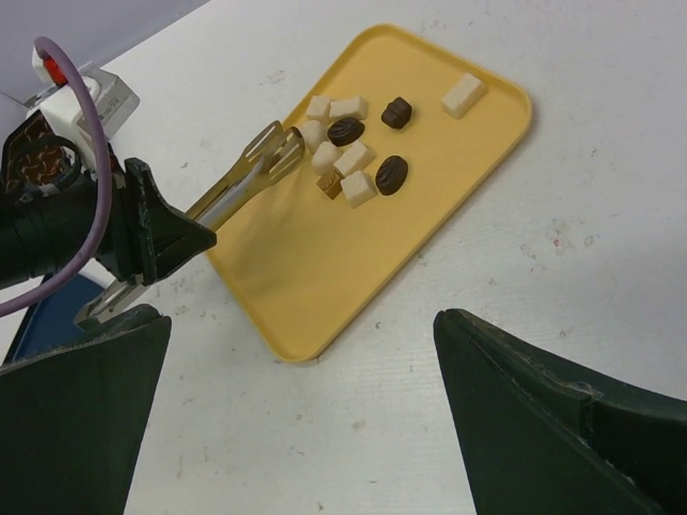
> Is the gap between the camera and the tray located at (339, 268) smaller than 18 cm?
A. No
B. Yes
A.
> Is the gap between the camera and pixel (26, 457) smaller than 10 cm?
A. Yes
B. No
A.
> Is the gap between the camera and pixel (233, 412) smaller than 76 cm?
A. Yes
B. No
A.
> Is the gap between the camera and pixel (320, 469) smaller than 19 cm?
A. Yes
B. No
B.
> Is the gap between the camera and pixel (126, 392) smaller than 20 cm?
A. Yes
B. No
A.
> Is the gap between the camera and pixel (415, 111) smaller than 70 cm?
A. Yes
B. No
A.
